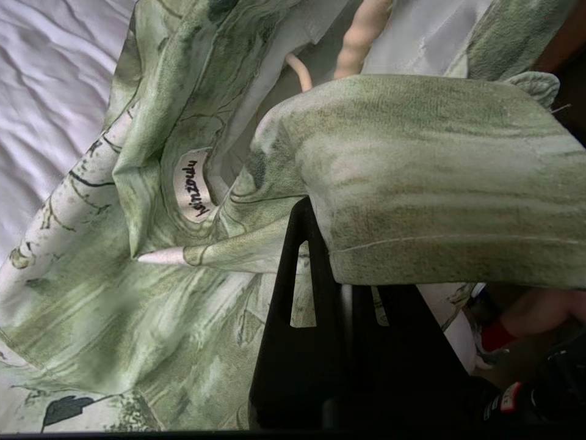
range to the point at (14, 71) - 452mm
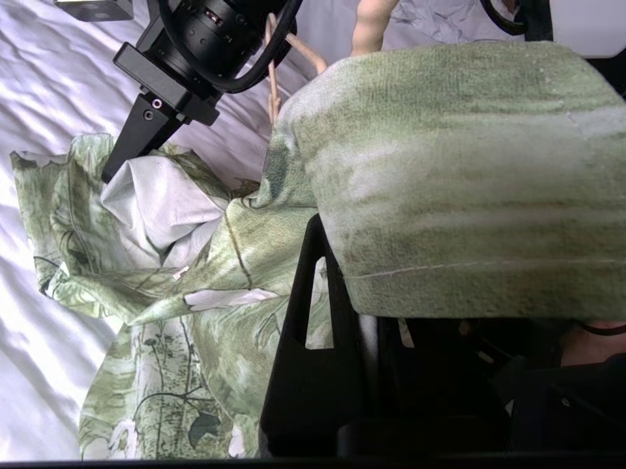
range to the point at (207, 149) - 554mm
